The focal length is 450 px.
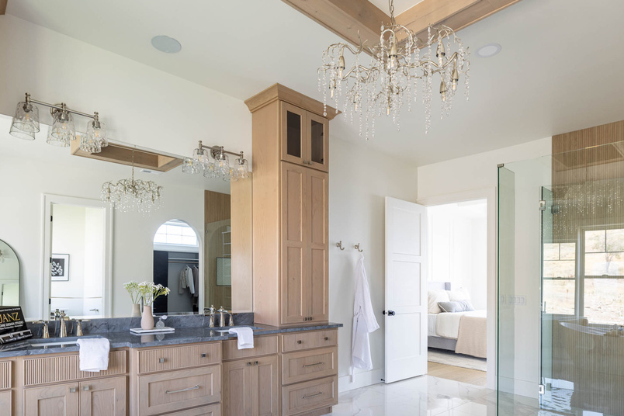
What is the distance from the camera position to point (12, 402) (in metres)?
2.27

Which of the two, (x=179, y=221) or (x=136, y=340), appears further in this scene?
(x=179, y=221)

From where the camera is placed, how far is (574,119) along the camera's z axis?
436 cm

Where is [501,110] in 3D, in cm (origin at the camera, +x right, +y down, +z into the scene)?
(172, -89, 414)

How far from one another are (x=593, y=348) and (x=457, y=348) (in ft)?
11.8

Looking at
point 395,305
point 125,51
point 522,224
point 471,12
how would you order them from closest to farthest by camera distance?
point 471,12
point 125,51
point 522,224
point 395,305

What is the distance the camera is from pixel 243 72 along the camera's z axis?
3469mm

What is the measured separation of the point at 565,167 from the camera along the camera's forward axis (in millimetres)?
3490

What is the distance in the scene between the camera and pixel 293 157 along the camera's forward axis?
153 inches

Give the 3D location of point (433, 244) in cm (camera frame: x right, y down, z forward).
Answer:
(237, 72, 887)

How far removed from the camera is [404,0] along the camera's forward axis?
8.86 feet

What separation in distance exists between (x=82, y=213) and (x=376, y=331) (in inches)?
133

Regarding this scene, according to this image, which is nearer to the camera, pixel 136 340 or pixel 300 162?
pixel 136 340

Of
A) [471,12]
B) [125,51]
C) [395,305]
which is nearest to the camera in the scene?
[471,12]

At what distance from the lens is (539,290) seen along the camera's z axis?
11.9 ft

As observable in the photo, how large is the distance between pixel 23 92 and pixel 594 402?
4.35 metres

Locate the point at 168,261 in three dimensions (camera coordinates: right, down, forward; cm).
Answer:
(-111, 42, 343)

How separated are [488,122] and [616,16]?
1760mm

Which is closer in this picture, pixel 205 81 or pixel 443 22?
pixel 443 22

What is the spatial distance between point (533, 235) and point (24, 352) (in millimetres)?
3550

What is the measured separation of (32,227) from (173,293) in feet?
3.59

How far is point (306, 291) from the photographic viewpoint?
390 cm

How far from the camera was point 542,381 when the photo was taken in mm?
3490
